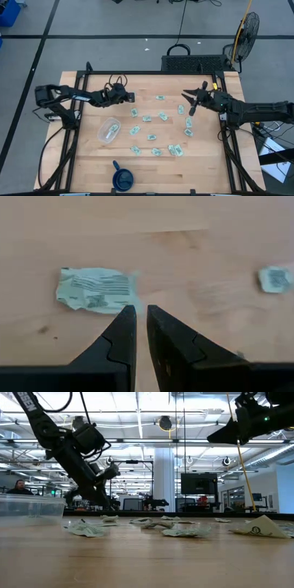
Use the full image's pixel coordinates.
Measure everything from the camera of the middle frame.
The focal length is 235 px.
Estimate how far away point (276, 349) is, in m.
0.206
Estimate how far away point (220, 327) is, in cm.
18.5
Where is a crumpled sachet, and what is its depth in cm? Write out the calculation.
Position in the image: (96, 290)
Edges: (57, 287), (135, 293)
Apparent span = sqrt((135 - 57)^2 + (293 - 287)^2) = 78 px
Physical span: about 5.2 cm
Distance from the camera = focal length * physical span / apparent span = 235 * 5.2 / 78 = 15.7 cm
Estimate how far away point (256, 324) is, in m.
0.205
